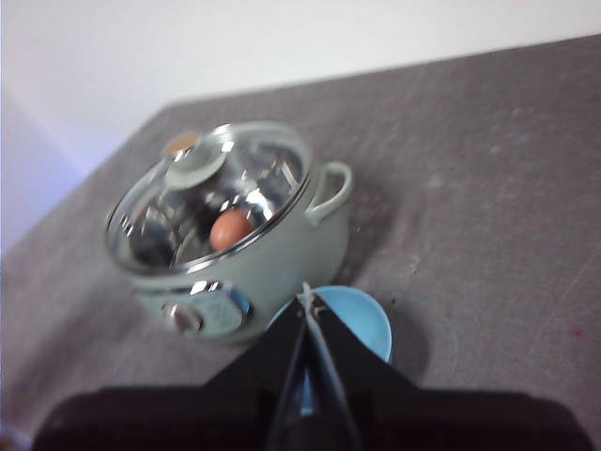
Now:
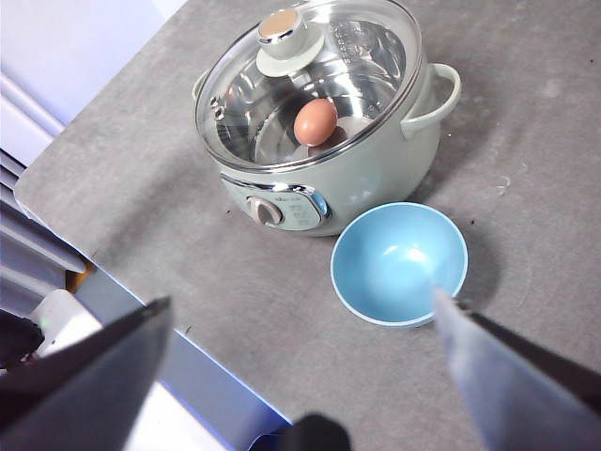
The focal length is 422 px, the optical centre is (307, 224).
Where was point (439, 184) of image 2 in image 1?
[356, 273]
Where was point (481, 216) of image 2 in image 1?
[400, 294]
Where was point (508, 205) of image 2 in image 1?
[421, 280]
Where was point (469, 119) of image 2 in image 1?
[373, 214]
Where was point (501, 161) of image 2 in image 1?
[407, 243]
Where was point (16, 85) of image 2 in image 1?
out of view
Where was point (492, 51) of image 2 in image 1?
[382, 160]
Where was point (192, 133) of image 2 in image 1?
[110, 267]
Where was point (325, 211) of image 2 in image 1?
[247, 308]
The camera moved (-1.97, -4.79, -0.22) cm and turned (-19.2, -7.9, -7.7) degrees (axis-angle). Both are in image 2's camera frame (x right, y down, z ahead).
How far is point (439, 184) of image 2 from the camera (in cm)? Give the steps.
In image 1: (356, 273)
Lens distortion: small
With the camera's turn undone = (356, 273) rotated by (19.2, 7.9, 7.7) degrees = (420, 140)
Disparity in y = 140 − 184 = -44 px
Pixels from centre = 140 − 224 = -84 px
Depth = (focal length × move down − pixels from centre × move ahead) ÷ disparity = (422 × (-4.79) − (-84) × (-0.22)) ÷ (-44) = (-2021.38 − 18.48) ÷ (-44) = -2039.86 ÷ (-44) = 46.4 cm
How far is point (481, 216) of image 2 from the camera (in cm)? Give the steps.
In image 1: (400, 294)
Lens distortion: small
With the camera's turn undone = (400, 294) rotated by (19.2, 7.9, 7.7) degrees = (462, 168)
Disparity in y = 168 − 216 = -48 px
Pixels from centre = 168 − 224 = -56 px
Depth = (focal length × move down − pixels from centre × move ahead) ÷ disparity = (422 × (-4.79) − (-56) × (-0.22)) ÷ (-48) = (-2021.38 − 12.32) ÷ (-48) = -2033.7 ÷ (-48) = 42.4 cm
